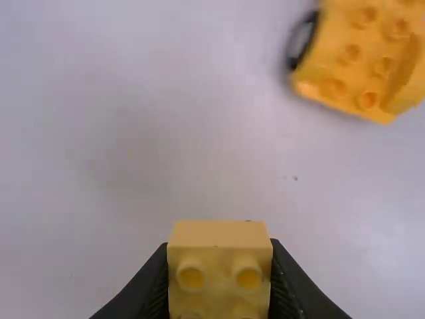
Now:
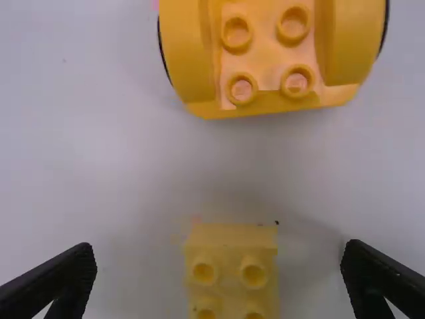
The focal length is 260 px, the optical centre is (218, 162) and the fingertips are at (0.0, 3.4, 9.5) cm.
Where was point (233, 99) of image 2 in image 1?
[326, 91]
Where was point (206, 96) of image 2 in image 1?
[314, 82]
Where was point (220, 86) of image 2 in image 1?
[323, 78]
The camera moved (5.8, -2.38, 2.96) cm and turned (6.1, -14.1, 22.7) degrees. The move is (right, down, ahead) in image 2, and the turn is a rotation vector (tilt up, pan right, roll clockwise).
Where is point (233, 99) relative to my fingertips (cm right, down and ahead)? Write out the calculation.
Match in image 1: (326, 91)
Lens distortion: small
Without the rotation = (326, 91) rotated by (-6.1, 14.1, -22.7) degrees = (368, 60)
Parallax in x = 368 − 233 = 135 px
Pixels from centre = 368 − 218 = 150 px
Depth = (focal length × move right − pixels from centre × move ahead) ÷ parallax = (260 × 5.8 − 150 × 2.96) ÷ 135 = (1508 − 444) ÷ 135 = 1064 ÷ 135 = 7.9 cm
Right of the camera = (x − centre x) × depth ÷ focal length = (233 − 218) × 7.9 ÷ 260 = 0.5 cm
Down from the camera = (y − centre y) × depth ÷ focal length = (99 − 162) × 7.9 ÷ 260 = -1.9 cm
From the fingertips = (right, down, depth) − fingertips = (0.5, -1.9, 7.9) − (0.0, 3.4, 9.5) = (0.5, -5.3, -1.6) cm
Would closing now pinch that exact spot? no
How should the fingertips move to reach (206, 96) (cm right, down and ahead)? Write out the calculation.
Match in image 1: (314, 82)
Lens distortion: small
Without the rotation = (314, 82) rotated by (-6.1, 14.1, -22.7) degrees = (350, 58)
Parallax in x = 350 − 206 = 144 px
Pixels from centre = 350 − 218 = 132 px
Depth = (focal length × move right − pixels from centre × move ahead) ÷ parallax = (260 × 5.8 − 132 × 2.96) ÷ 144 = (1508 − 390.72) ÷ 144 = 1117.28 ÷ 144 = 7.8 cm
Right of the camera = (x − centre x) × depth ÷ focal length = (206 − 218) × 7.8 ÷ 260 = -0.4 cm
Down from the camera = (y − centre y) × depth ÷ focal length = (96 − 162) × 7.8 ÷ 260 = -2.0 cm
From the fingertips = (right, down, depth) − fingertips = (-0.4, -2.0, 7.8) − (0.0, 3.4, 9.5) = (-0.4, -5.4, -1.7) cm
Would closing now pinch that exact spot? no
